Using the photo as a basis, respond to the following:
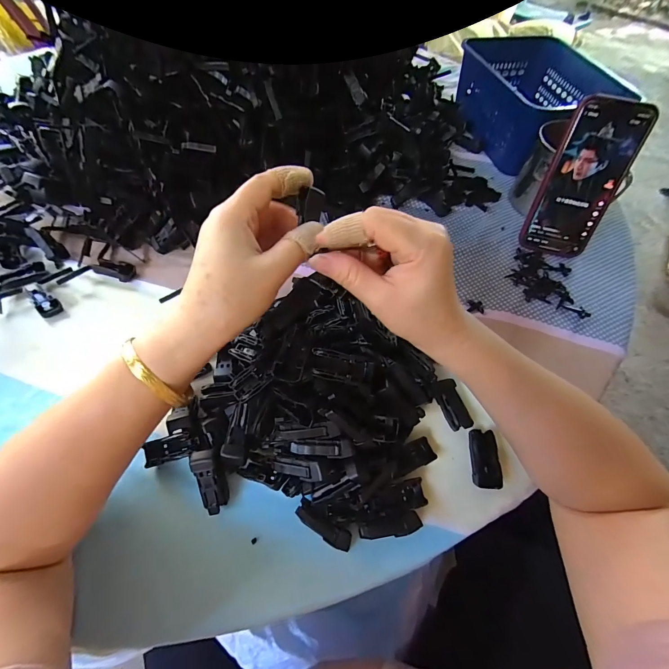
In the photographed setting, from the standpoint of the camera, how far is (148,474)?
0.906 ft

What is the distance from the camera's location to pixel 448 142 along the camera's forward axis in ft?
1.827

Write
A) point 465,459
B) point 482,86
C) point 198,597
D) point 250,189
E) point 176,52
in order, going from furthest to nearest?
1. point 482,86
2. point 176,52
3. point 465,459
4. point 198,597
5. point 250,189

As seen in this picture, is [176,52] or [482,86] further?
[482,86]

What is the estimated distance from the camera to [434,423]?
0.308 m

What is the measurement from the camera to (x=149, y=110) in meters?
0.404

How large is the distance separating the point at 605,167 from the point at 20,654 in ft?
1.986

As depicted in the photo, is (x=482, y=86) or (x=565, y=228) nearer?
(x=565, y=228)

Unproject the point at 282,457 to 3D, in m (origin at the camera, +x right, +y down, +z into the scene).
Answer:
(-0.039, 0.091, 0.250)

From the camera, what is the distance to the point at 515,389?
244mm

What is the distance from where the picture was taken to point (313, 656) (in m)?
0.345

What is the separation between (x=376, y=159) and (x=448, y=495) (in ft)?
1.267

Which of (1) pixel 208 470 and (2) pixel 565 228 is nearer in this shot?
(1) pixel 208 470

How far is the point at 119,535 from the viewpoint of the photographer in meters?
0.252

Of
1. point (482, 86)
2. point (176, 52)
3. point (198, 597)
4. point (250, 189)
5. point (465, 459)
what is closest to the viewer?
point (250, 189)

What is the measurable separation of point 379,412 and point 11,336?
0.370 m

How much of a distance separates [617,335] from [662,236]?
78.61 inches

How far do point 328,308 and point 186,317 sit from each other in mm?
122

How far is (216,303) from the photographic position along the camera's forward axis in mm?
194

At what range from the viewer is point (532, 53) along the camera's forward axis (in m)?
0.586

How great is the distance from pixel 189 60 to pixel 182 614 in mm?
513

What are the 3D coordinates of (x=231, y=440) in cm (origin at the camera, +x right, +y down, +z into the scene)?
(-8.0, 8.2, 26.2)

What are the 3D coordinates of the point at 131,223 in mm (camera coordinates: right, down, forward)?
(-233, -128, 390)
